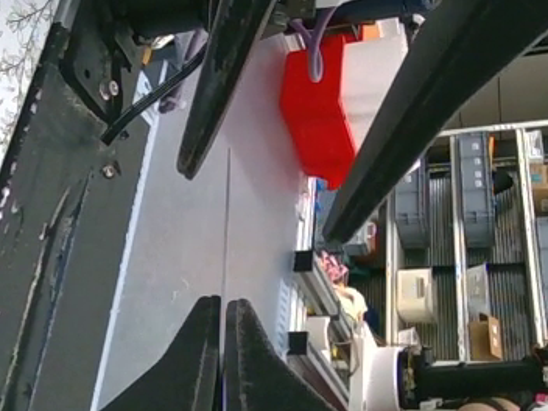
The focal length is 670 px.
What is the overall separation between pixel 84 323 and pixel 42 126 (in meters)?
0.122

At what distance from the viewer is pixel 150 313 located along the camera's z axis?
488 mm

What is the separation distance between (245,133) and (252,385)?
642mm

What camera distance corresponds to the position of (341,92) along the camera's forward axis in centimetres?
84.5

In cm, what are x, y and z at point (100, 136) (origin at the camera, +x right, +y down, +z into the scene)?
(-11.6, -4.6, 44.0)

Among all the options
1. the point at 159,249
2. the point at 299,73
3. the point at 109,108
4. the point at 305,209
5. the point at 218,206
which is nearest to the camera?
the point at 109,108

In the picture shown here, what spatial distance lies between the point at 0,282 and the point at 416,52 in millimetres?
270

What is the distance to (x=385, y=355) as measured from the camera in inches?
42.62

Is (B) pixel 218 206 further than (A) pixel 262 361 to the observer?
Yes

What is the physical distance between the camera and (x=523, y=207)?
4055 mm

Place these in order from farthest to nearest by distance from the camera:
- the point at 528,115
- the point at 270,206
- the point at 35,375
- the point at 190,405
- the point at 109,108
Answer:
the point at 528,115, the point at 270,206, the point at 109,108, the point at 35,375, the point at 190,405

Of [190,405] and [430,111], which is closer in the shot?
[190,405]

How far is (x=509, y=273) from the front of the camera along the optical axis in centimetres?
396.4

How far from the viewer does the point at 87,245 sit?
0.417m

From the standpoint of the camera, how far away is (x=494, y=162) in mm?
4253

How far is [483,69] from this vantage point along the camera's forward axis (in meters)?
0.127

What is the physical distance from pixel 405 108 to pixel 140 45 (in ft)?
1.248

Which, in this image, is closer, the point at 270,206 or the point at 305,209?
the point at 270,206

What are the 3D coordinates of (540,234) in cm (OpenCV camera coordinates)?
(154.1, 16.9, 397.0)

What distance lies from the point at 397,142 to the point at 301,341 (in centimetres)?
71.5

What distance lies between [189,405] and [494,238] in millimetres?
4198

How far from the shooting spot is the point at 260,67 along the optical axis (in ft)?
2.615

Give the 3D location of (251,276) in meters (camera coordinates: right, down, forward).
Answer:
(-0.025, 0.075, 0.708)
